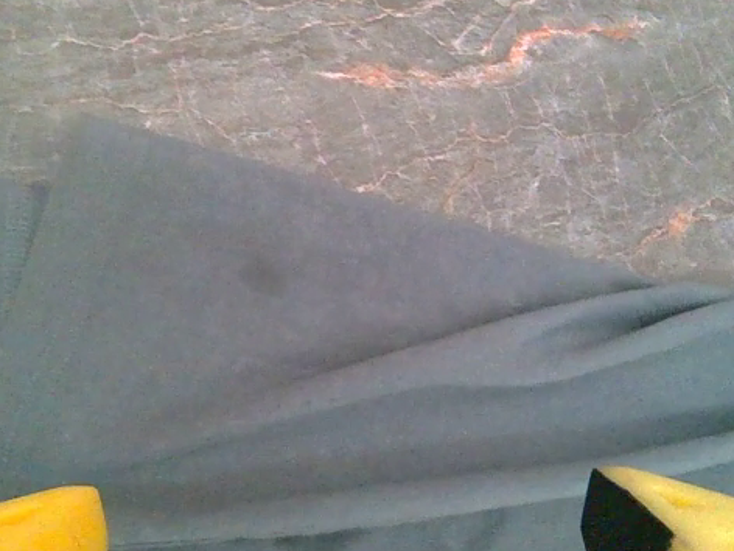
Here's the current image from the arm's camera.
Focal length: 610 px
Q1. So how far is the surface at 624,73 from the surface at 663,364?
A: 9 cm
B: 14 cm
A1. B

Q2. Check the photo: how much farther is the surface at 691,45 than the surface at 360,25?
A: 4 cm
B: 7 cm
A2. B

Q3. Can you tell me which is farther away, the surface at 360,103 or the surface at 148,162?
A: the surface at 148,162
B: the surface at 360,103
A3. B

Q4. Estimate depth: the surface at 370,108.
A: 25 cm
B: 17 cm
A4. A

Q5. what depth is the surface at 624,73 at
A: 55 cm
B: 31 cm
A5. B

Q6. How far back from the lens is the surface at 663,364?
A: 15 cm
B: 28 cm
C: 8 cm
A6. B

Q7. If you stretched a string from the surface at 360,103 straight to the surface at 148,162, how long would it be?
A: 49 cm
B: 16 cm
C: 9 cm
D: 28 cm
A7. C

